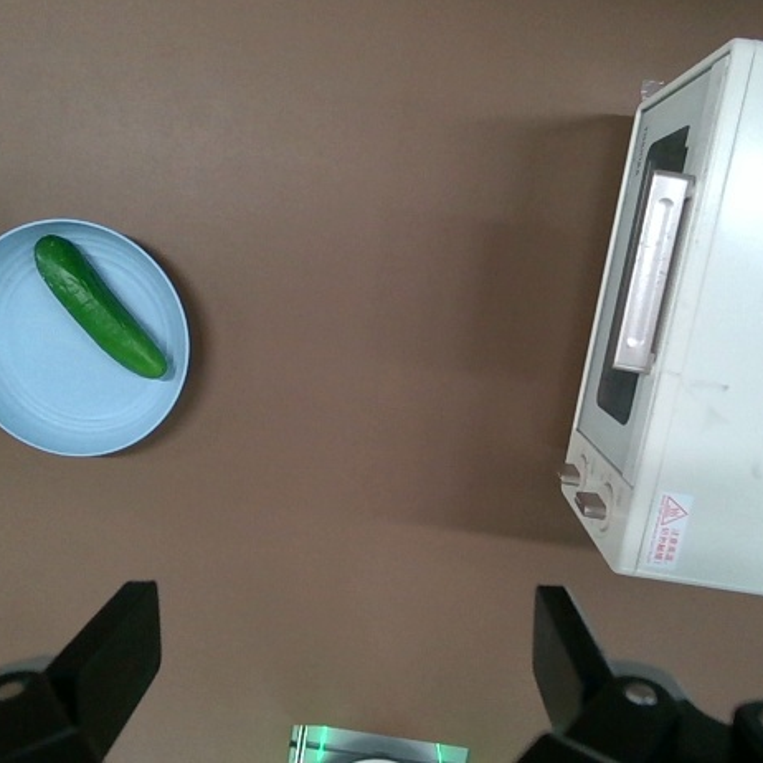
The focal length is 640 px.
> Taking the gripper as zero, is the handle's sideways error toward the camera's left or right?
right
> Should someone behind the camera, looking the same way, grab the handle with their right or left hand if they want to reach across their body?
left
